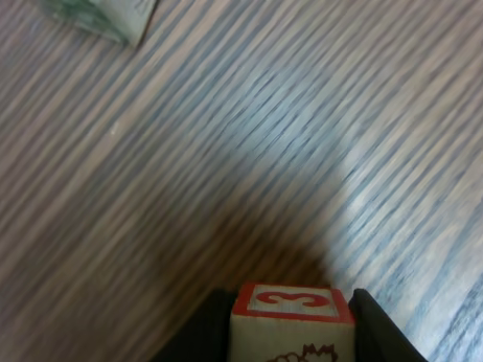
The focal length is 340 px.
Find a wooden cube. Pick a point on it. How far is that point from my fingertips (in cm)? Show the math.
Where the fingertips would meet: at (277, 309), depth ≈ 9.5 cm
Wooden cube: at (293, 322), depth ≈ 7.6 cm
Ahead = object depth − fingertip depth = 7.6 − 9.5 = -1.9 cm
Right of the fingertips ≈ 0.4 cm
Down from the fingertips ≈ -0.4 cm
Total distance = √(ahead² + right² + down²) = √((-1.9)² + 0.4² + (-0.4)²) = 2.0 cm
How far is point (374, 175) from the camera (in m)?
0.108
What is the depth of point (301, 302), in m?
0.086
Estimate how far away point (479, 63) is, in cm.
10.9
